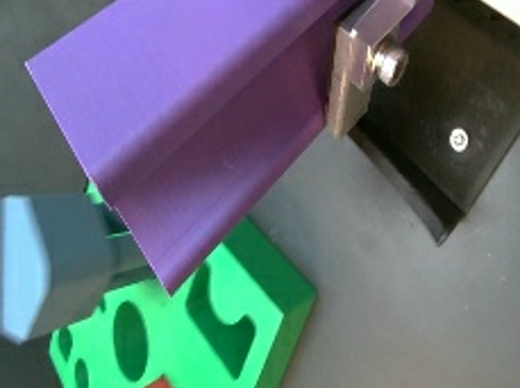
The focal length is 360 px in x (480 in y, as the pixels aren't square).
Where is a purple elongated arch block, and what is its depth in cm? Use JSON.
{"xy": [185, 100], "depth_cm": 8.8}
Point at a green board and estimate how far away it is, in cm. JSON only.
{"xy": [225, 341], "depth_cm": 27.2}
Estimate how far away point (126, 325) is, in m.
0.338
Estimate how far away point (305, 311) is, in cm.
26.3
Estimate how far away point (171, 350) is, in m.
0.283
